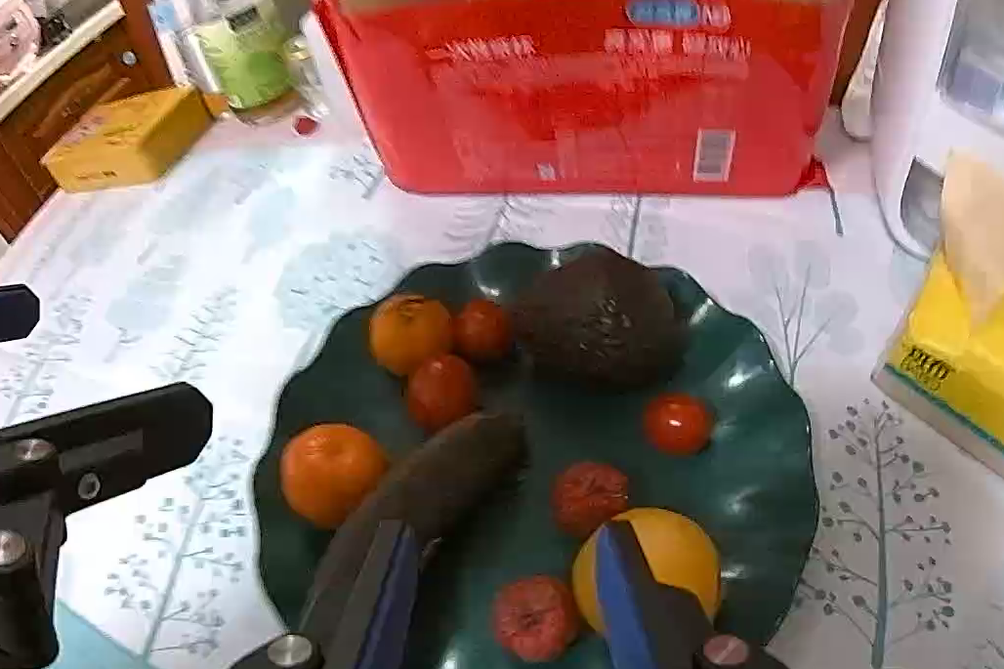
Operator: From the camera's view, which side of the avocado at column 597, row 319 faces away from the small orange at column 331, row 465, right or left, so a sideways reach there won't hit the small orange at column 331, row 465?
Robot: right
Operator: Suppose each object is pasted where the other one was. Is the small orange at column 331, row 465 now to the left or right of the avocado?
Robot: right
